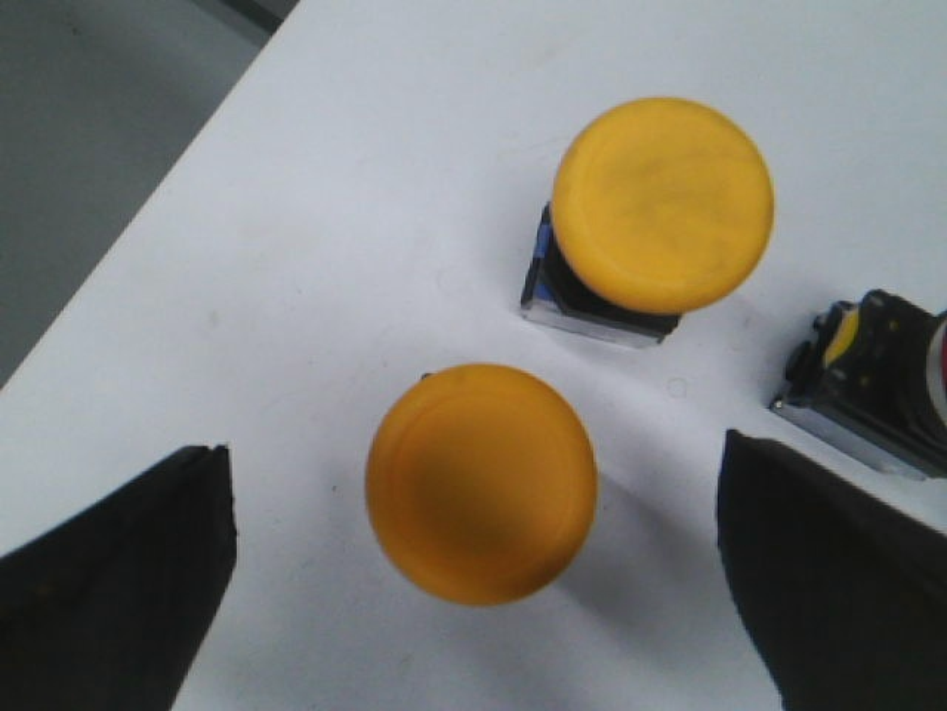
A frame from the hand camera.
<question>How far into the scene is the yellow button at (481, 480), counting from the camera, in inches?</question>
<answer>4.6</answer>
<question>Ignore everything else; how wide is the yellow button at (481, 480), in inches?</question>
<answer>1.5</answer>
